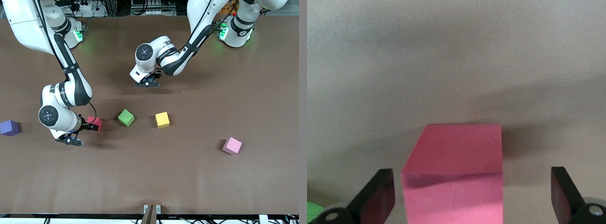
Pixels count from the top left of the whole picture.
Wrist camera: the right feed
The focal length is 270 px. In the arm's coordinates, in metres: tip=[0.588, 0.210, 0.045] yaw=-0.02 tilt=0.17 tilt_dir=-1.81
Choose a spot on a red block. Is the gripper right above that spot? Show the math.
Red block: pixel (454, 180)
Spot straight below the gripper: (473, 171)
Error right in the picture: about -0.008 m
Error up in the picture: about 0.007 m (measured parallel to the ground, though from here the point appears below the landing spot)
Picture right, in the arm's axes = (cos(yaw), sin(yaw)) = (cos(-0.02), sin(-0.02)) = (1.000, -0.020)
Picture up, in the arm's axes = (-sin(yaw), cos(yaw)) = (0.020, 1.000)
Move = error right * picture right + error up * picture up = -0.008 * (1.000, -0.020) + 0.007 * (0.020, 1.000) = (-0.008, 0.007) m
New position = tip + move = (0.588, 0.210) + (-0.008, 0.007) = (0.580, 0.217) m
Length of the move = sqrt((-0.008)^2 + 0.007^2) = 0.011 m
Lined up (within 0.02 m)? 0.011 < 0.02, so yes
